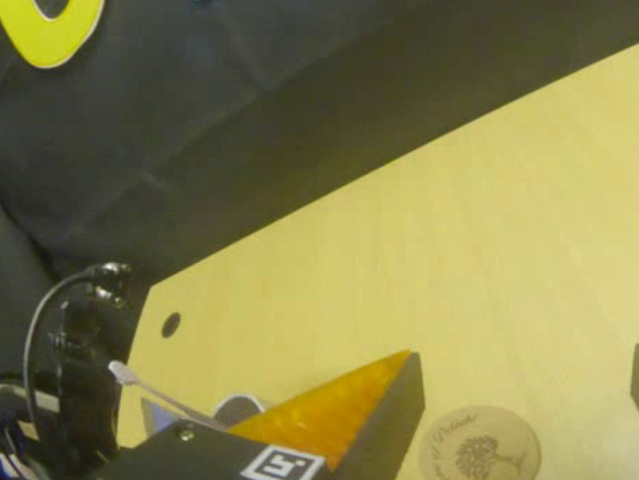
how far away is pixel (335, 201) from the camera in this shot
63.5 cm
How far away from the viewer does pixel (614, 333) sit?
24.2 cm
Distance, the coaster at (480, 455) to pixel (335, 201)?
44.9 cm
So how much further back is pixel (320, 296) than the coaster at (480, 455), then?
24.4 cm
